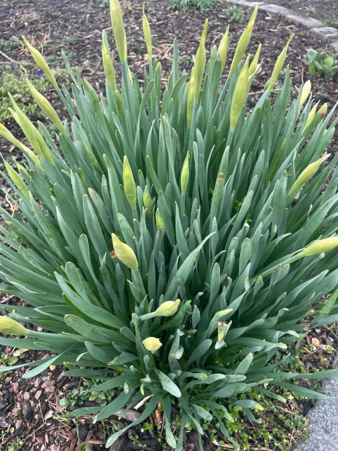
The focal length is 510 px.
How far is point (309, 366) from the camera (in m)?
1.364
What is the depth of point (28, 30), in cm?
239.2
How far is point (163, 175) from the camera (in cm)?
121.4
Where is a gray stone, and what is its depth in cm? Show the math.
Pixel: (303, 20)
Endpoints: (284, 16), (322, 25)
Size in the image = sqrt((322 - 284)^2 + (25 - 16)^2) = 39 px
True size ≈ 19.0 cm
Distance = focal length * true size / size in the image = 510 * 19.0 / 39 = 248.5 cm
